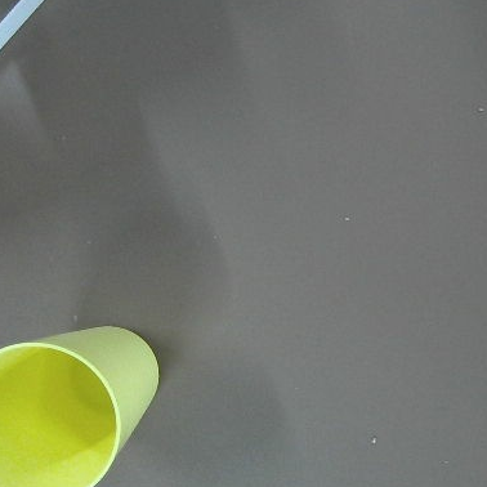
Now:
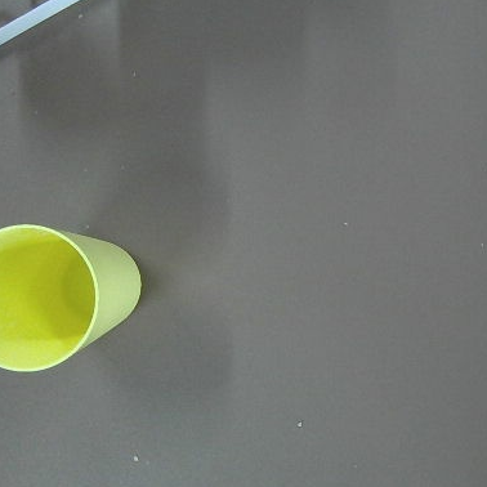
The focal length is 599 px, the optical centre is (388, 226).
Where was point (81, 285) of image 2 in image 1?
[93, 380]
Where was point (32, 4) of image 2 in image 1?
out of view
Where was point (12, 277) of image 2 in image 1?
[15, 402]
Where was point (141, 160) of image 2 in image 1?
[105, 228]
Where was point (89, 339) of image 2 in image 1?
[123, 438]
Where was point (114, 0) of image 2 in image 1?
[10, 65]
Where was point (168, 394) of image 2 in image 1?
[226, 459]
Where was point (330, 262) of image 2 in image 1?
[344, 264]
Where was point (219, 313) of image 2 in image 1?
[248, 358]
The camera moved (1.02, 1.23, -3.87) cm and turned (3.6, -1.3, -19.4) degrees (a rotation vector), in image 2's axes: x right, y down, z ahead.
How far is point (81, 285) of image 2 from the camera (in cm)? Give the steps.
Match in image 1: (93, 380)
Lens distortion: small
Corrected for the turn = (93, 380) rotated by (-3.6, 1.3, 19.4) degrees = (65, 313)
Shift in y = 313 - 285 = 28 px
Pixels from centre = 313 - 226 = 87 px
Depth = (focal length * move down - pixels from centre * move ahead) / shift = (599 * 1.23 - 87 * (-3.87)) / 28 = (736.77 - (-336.69)) / 28 = 1073.46 / 28 = 38.3 cm
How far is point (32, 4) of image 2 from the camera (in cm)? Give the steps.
Match in image 1: out of view, so can't triangulate
Estimated depth ~ 39.0 cm
